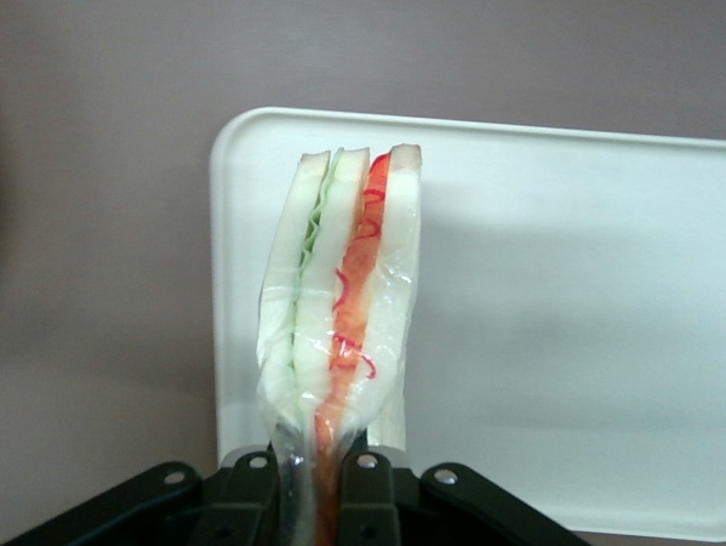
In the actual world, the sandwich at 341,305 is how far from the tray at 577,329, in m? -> 0.217 m.
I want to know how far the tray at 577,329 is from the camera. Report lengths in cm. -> 29.8 cm.
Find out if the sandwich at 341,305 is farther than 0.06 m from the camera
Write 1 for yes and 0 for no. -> 1
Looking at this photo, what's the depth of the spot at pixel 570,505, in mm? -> 335 mm.
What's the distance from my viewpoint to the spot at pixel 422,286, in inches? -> 11.6 in.
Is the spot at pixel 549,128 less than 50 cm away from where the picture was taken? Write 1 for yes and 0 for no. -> 1
